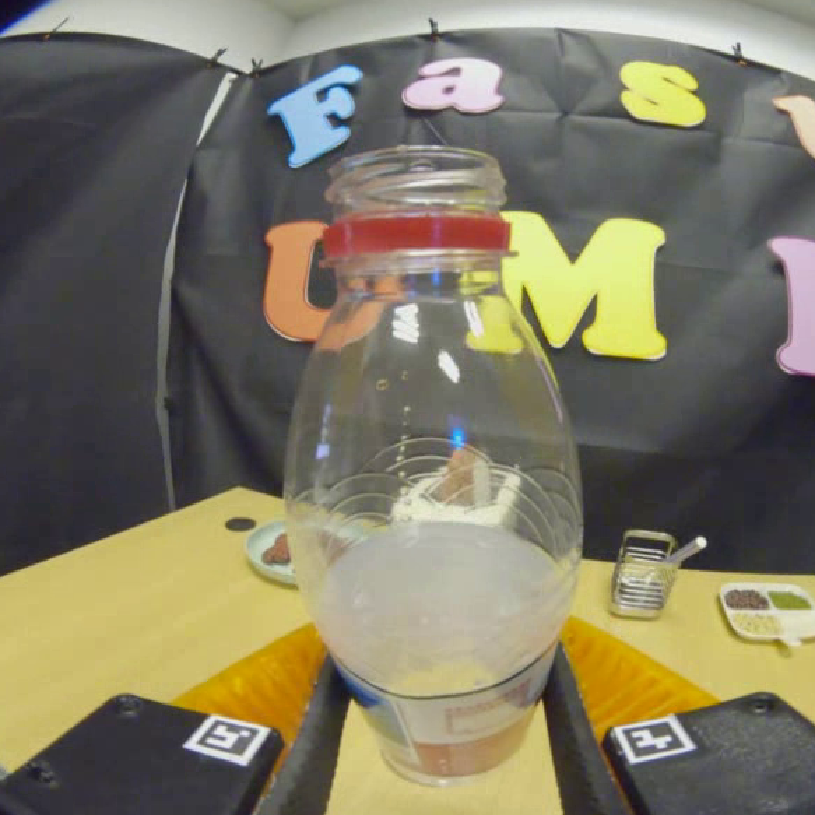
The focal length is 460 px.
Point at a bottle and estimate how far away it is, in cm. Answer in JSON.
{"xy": [434, 464], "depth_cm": 7.4}
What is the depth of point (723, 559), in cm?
68.4
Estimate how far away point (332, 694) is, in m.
0.10
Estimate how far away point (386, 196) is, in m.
0.07
